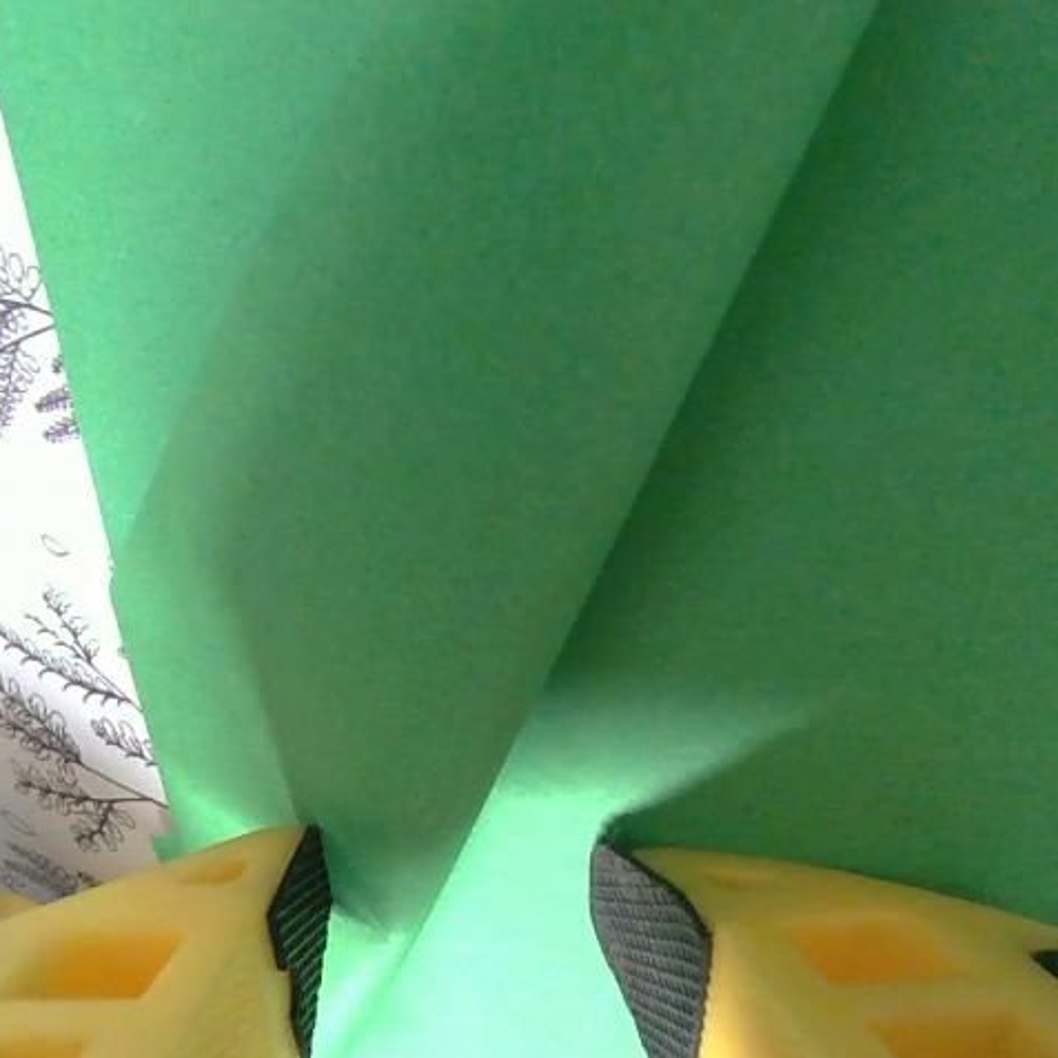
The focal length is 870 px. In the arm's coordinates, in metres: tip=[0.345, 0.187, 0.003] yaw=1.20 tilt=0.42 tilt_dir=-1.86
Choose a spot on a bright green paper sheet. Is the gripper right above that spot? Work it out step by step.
Bright green paper sheet: at (815, 588)
Spot straight below the gripper: (490, 859)
Gap right in the image ~ 0.027 m
Gap up in the image ~ 0.040 m
Image right, in the arm's axes = (cos(yaw), sin(yaw)) = (cos(1.20), sin(1.20)) = (0.362, 0.932)
Image up, in the arm's axes = (-sin(yaw), cos(yaw)) = (-0.932, 0.362)
Move = gap right * image right + gap up * image up = 0.027 * (0.362, 0.932) + 0.040 * (-0.932, 0.362) = (-0.028, 0.040) m
Goal = tip + move = (0.345, 0.187) + (-0.028, 0.040) = (0.317, 0.227) m
Distance to move = sqrt((-0.028)**2 + 0.040**2) = 0.049 m
Lined up (within 0.02 m)? 0.049 >= 0.02, so no
